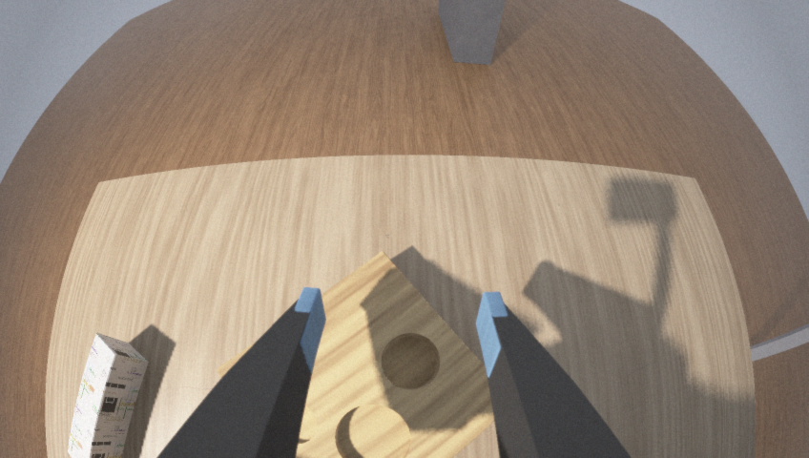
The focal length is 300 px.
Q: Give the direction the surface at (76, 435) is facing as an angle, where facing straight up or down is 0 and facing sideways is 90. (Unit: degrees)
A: 0
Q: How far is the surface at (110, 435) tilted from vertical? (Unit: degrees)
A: 0
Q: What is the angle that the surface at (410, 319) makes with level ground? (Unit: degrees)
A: 0
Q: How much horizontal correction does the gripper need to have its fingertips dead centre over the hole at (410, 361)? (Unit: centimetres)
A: 2
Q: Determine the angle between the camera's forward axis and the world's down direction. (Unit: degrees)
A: 28
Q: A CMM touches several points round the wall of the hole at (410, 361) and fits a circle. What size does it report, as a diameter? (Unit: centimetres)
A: 3
